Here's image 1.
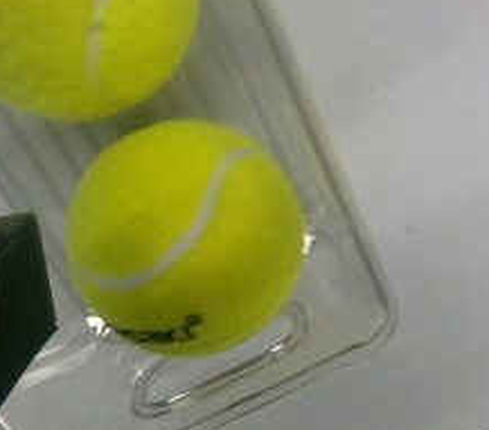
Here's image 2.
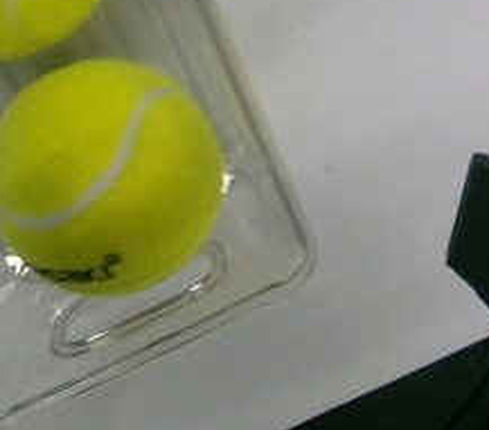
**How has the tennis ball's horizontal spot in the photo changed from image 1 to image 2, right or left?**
Left.

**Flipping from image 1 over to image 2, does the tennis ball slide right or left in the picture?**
Left.

